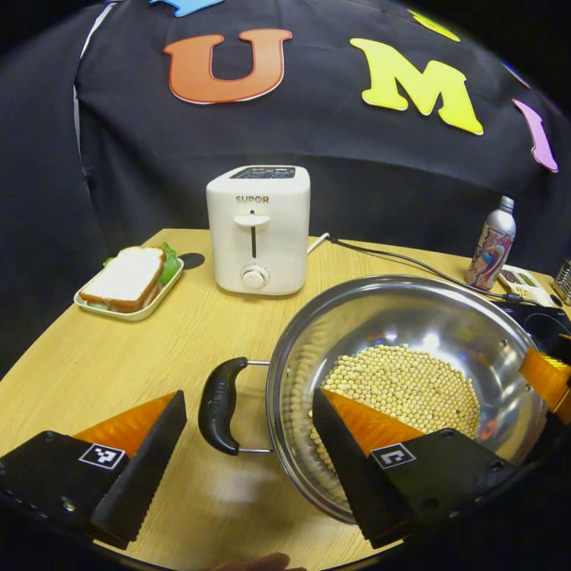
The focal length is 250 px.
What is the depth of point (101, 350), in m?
0.239
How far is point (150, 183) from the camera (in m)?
0.530
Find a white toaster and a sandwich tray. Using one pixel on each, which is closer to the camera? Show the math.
White toaster: pixel (258, 195), depth ≈ 23.9 cm
Sandwich tray: pixel (146, 312), depth ≈ 27.9 cm
Depths: 23.9 < 27.9
Answer: white toaster
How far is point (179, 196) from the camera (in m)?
0.549
